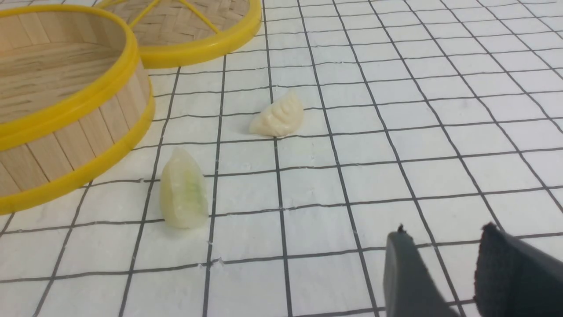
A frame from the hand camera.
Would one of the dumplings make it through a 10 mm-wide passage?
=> no
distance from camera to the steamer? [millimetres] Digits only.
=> 282
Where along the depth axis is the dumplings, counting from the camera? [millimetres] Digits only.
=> 276
